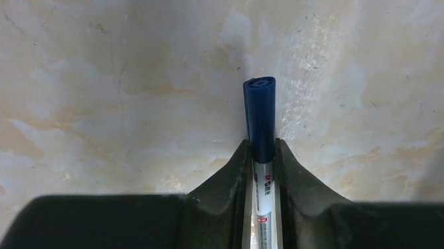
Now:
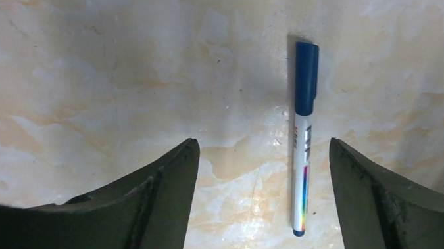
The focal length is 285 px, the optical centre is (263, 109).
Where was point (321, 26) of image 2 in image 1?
[357, 33]
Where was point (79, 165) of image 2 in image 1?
[82, 172]
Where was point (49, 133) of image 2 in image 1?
[49, 138]
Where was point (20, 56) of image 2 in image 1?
[17, 54]
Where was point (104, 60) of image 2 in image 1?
[111, 63]
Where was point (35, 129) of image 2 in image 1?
[34, 133]
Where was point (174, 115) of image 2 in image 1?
[186, 124]
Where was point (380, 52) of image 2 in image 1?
[420, 64]
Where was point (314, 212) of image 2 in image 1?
hidden
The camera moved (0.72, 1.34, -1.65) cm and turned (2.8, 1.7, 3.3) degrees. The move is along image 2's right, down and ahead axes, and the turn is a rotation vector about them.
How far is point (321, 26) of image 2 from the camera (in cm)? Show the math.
Same point in image 1: (357, 33)
Lens distortion: small
With the camera's turn undone = (357, 33) rotated by (-2.8, -1.7, -3.3) degrees = (343, 43)
Shift in x = 343 - 321 = 22 px
Pixels from centre = 343 - 263 = 80 px
Depth = (focal length * move right - pixels from centre * move ahead) / shift = (285 * 0.72 - 80 * (-1.65)) / 22 = (205.2 - (-132)) / 22 = 337.2 / 22 = 15.3 cm
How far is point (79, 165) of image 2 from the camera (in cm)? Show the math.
Same point in image 1: (82, 172)
Lens distortion: small
With the camera's turn undone = (82, 172) rotated by (-2.8, -1.7, -3.3) degrees = (72, 199)
Shift in y = 199 - 165 = 34 px
Pixels from centre = 199 - 109 = 90 px
Depth = (focal length * move down - pixels from centre * move ahead) / shift = (285 * 1.34 - 90 * (-1.65)) / 34 = (381.9 - (-148.5)) / 34 = 530.4 / 34 = 15.6 cm
